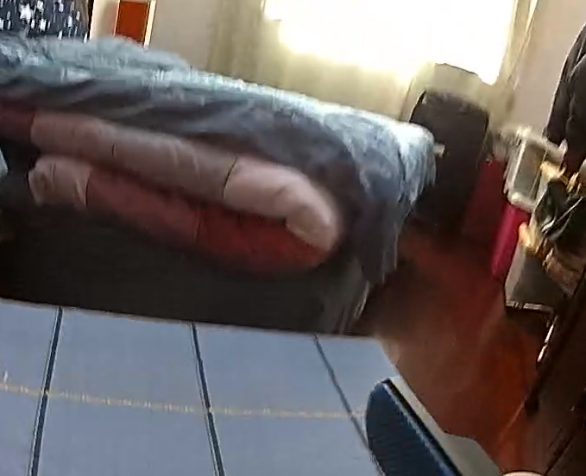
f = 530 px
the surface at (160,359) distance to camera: 0.57 m.
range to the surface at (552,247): 1.99 m.
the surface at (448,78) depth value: 3.03 m.
